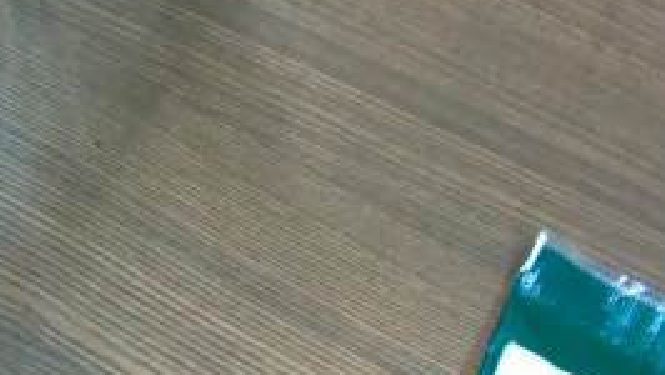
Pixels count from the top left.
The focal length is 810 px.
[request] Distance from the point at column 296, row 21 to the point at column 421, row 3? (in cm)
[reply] ~5.3 centimeters
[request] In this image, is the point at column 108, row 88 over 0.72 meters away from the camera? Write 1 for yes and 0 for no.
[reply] 0
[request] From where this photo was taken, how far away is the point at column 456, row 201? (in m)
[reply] ~0.320 meters
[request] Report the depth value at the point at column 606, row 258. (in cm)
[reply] ~33.1 centimeters
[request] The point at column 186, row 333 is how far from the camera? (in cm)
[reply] ~27.9 centimeters
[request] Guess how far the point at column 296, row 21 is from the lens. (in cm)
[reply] ~32.1 centimeters
